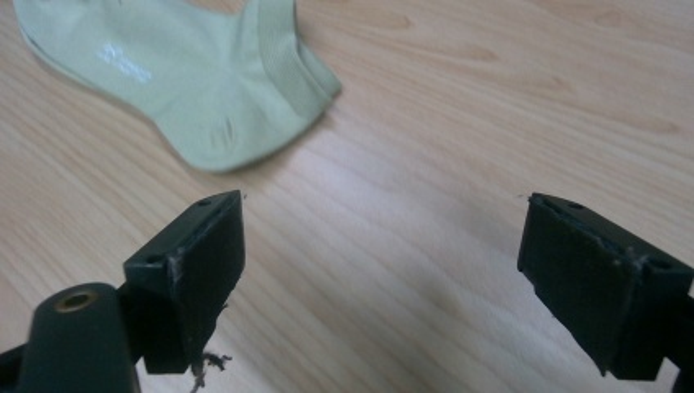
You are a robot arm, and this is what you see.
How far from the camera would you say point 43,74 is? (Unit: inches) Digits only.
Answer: 7.7
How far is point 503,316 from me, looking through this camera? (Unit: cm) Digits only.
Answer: 12.6
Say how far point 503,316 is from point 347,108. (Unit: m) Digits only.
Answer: 0.112
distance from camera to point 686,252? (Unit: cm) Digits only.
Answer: 13.3
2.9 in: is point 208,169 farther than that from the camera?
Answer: Yes
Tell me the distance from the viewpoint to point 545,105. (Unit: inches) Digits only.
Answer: 6.6
